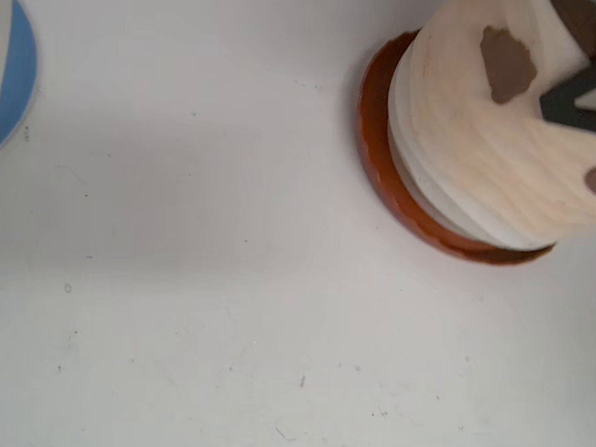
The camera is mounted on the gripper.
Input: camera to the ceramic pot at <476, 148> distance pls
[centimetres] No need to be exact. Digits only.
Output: 31
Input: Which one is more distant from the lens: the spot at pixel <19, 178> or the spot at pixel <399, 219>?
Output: spot at pixel <399, 219>
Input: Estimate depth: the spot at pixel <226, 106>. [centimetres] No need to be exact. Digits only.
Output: 37
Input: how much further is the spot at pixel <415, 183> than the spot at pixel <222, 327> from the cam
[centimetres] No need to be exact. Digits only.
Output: 5
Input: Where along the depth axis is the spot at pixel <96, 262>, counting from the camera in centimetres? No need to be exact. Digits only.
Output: 29
